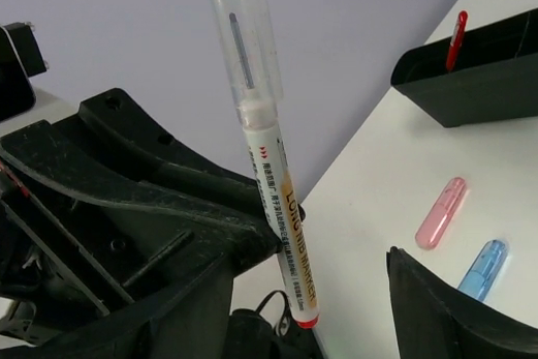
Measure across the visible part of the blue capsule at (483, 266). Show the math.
Actual span: about 2.4 cm
Edges: (474, 261), (497, 275)
Apparent span = sqrt((497 - 474)^2 + (275 - 261)^2) = 27 px
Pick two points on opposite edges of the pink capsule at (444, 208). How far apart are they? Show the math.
Actual span: about 8.9 cm
Edges: (421, 248), (463, 178)
Apparent span = sqrt((463 - 421)^2 + (248 - 178)^2) = 82 px
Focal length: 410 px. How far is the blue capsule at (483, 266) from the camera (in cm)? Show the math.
Distance = focal length * actual span / apparent span = 410 * 2.4 / 27 = 36.4 cm
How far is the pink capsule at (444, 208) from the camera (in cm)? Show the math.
Distance = focal length * actual span / apparent span = 410 * 8.9 / 82 = 44.5 cm
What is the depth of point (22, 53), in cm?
18.7
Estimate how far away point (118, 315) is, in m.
0.089
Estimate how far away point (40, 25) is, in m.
0.466
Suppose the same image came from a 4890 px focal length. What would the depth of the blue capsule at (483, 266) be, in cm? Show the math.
Distance = focal length * actual span / apparent span = 4890 * 2.4 / 27 = 434.7 cm
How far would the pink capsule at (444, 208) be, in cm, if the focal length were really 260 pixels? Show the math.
Distance = focal length * actual span / apparent span = 260 * 8.9 / 82 = 28.2 cm
